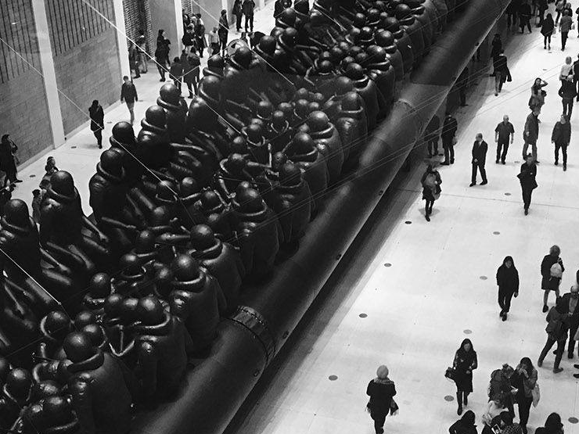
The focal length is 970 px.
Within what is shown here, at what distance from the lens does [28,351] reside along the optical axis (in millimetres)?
8611

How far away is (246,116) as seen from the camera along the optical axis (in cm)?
1237

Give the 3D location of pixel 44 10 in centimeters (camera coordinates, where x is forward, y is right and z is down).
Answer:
(1688, -422, -356)

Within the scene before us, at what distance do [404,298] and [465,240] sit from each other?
1903 millimetres

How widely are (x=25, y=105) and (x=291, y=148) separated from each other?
613 cm

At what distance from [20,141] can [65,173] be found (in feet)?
22.3

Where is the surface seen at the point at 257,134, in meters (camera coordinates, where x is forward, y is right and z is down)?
(11.85, -0.40, -1.00)

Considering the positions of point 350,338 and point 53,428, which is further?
point 350,338

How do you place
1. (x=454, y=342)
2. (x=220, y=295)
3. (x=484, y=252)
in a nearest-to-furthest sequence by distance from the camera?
(x=220, y=295) < (x=454, y=342) < (x=484, y=252)

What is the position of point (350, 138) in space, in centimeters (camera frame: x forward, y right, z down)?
(1274, 81, -103)

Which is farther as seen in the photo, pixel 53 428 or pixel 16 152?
pixel 16 152

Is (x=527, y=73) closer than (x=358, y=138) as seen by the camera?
No

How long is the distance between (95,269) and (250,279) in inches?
66.1

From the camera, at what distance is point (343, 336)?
11419mm

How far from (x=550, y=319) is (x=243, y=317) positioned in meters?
3.43

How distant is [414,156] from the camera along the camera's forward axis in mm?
16259

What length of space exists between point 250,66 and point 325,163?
1912 millimetres

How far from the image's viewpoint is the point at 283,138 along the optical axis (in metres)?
12.0

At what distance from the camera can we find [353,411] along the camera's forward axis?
32.9ft

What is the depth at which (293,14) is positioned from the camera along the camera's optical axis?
48.2 ft

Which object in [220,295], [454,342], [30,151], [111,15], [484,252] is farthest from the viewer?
[111,15]

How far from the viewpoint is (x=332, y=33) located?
15326mm

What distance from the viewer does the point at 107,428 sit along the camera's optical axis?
7773 mm
